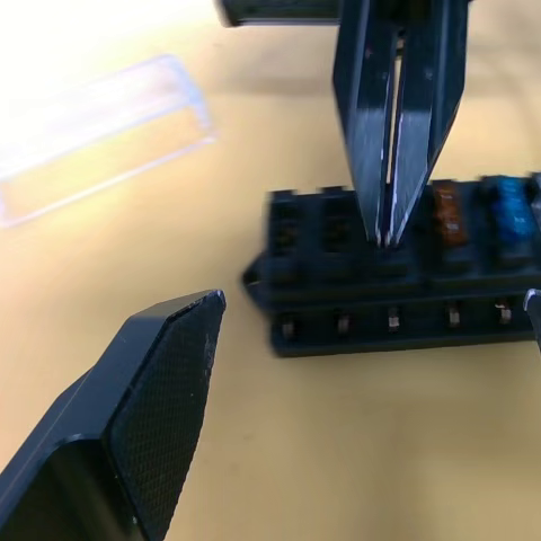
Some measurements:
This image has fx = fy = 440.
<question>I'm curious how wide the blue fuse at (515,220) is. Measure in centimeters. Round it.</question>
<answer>About 1 cm.</answer>
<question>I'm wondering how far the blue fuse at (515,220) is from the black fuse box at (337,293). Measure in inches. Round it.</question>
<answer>roughly 2 in</answer>
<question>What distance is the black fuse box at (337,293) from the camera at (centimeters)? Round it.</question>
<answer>It's about 13 cm away.</answer>
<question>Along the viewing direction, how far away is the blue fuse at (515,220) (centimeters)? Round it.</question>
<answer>Close to 12 cm.</answer>
